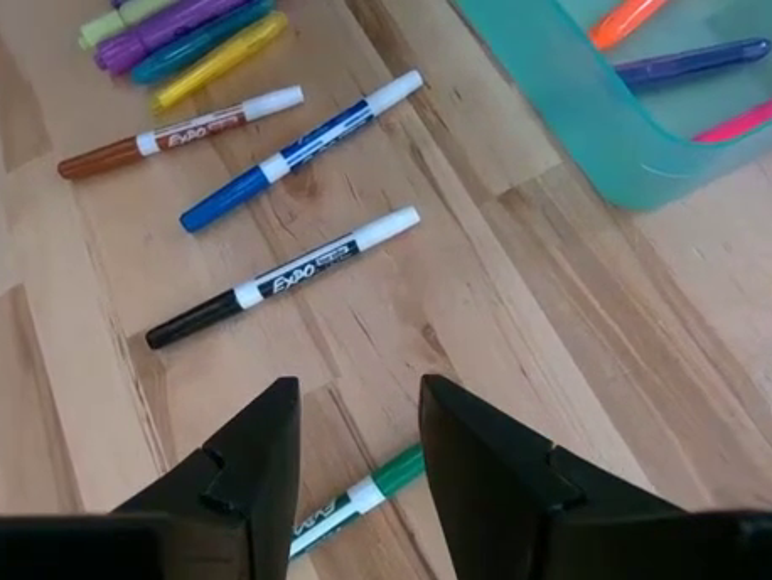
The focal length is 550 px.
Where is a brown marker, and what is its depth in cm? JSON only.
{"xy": [177, 132], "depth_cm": 28.0}
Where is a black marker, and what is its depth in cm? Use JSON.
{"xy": [278, 279], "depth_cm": 24.6}
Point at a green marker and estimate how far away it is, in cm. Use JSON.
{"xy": [354, 499], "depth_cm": 21.5}
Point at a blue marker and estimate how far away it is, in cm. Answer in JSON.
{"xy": [295, 154], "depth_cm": 26.2}
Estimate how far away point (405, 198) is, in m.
0.255
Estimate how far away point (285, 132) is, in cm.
27.8
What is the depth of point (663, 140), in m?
0.174
